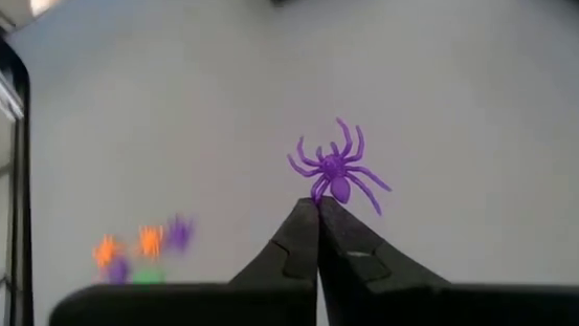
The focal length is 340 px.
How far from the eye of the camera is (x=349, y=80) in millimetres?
319

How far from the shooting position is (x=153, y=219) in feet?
0.990

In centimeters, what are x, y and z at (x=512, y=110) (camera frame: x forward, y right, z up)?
(26.3, 17.2, 4.0)

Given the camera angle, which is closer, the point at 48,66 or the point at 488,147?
the point at 488,147

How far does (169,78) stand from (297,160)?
0.194 meters

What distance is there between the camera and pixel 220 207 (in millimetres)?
291

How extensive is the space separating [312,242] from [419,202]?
198 mm

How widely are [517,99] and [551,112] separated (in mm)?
24

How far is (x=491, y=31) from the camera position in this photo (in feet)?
0.991

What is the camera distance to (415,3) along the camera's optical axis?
0.341 metres

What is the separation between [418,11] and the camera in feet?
1.102

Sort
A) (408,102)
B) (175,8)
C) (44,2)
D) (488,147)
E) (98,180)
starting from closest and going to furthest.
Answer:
(488,147) < (408,102) < (98,180) < (175,8) < (44,2)

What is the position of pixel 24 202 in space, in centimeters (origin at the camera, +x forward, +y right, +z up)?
(35.1, -28.2, -4.2)

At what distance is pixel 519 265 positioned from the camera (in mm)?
214

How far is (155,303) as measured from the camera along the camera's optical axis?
0.110ft

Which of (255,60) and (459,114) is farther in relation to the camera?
(255,60)

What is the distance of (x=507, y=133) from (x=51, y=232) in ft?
1.351

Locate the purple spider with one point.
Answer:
(338, 170)
